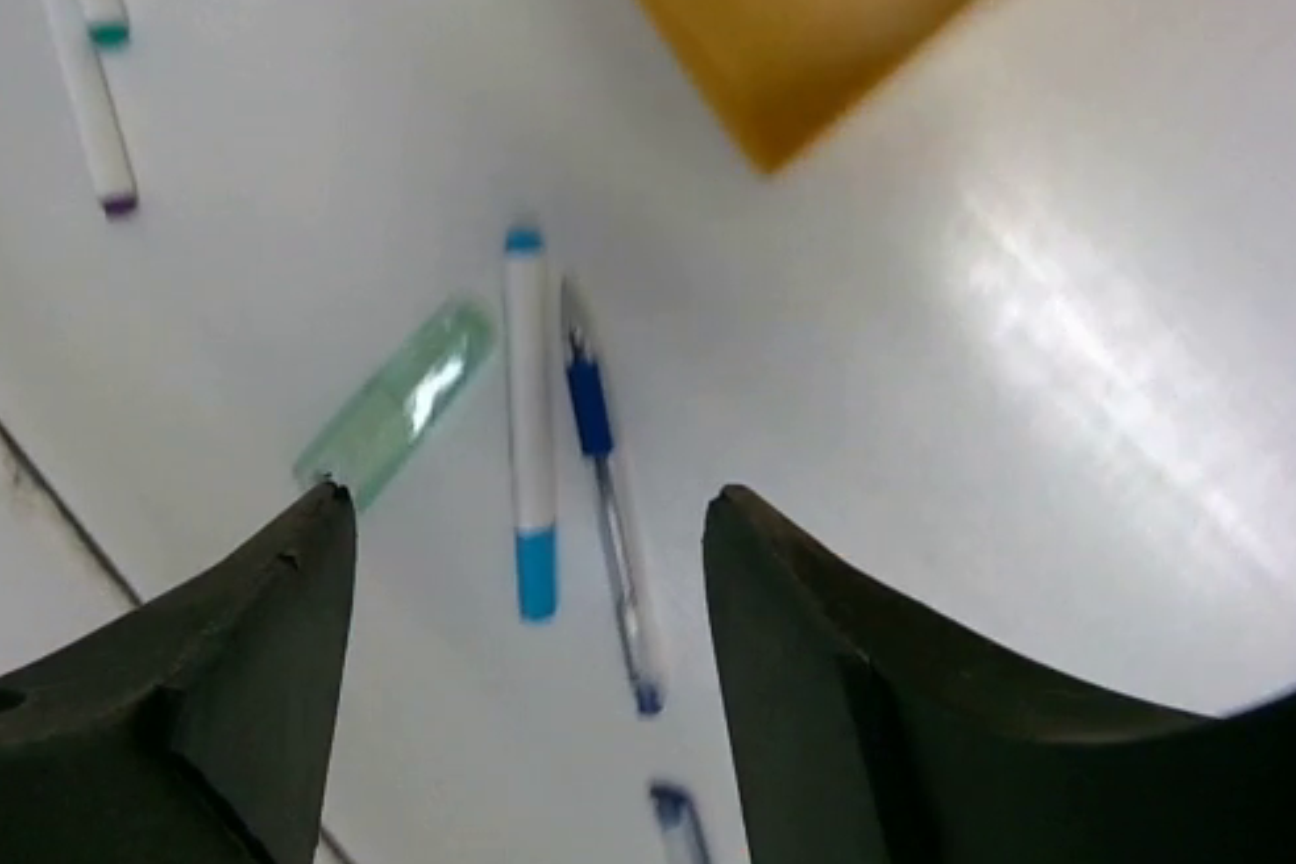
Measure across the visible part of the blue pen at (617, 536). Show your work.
True size ≈ 13.8 cm
Opposite edges: (565, 280), (653, 714)
Size in the image = √((653 − 565)² + (714 − 280)²) = 443 px
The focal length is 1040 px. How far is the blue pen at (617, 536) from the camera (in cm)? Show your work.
Distance from the camera = focal length × true size ÷ size in the image = 1040 × 13.8 ÷ 443 = 32.4 cm
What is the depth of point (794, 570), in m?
0.107
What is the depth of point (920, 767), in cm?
6.8
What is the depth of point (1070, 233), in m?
0.270
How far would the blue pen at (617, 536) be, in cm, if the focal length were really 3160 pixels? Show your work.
Distance from the camera = focal length × true size ÷ size in the image = 3160 × 13.8 ÷ 443 = 98.4 cm
